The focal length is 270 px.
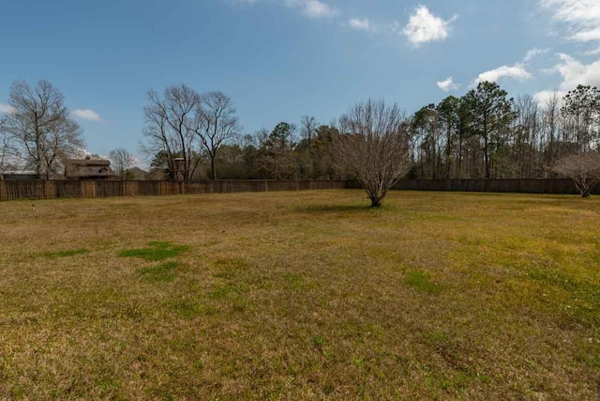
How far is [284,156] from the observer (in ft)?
135

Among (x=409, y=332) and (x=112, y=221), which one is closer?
(x=409, y=332)

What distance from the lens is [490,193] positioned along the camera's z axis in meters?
24.8

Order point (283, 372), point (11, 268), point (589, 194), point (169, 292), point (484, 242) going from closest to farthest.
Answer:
point (283, 372)
point (169, 292)
point (11, 268)
point (484, 242)
point (589, 194)

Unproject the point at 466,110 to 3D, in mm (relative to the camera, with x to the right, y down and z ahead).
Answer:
(20607, -11145, 33375)

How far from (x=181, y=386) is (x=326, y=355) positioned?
1.14m

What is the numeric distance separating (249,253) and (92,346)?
3.17 meters

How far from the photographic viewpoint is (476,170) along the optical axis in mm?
35500

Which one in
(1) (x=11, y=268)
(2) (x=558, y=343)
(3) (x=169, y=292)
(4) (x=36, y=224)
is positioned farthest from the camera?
(4) (x=36, y=224)

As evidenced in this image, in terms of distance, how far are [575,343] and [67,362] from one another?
4448mm

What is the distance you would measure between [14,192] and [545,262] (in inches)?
1064

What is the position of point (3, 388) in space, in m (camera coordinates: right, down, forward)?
(-2.11, 1.33, 1.92)

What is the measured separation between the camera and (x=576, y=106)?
29.5m

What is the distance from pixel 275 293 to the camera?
3.53 meters

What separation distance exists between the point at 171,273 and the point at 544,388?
4455 mm

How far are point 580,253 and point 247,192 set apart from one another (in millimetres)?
25653

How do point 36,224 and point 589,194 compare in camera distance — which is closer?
point 36,224

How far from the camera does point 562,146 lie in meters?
31.0

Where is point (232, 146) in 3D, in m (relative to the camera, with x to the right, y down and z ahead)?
(-11.77, -9.55, 47.31)

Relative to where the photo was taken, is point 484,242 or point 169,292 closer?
point 169,292

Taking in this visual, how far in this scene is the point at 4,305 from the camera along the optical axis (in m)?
3.14

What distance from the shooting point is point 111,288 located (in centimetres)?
365

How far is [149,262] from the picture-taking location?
4.81 metres
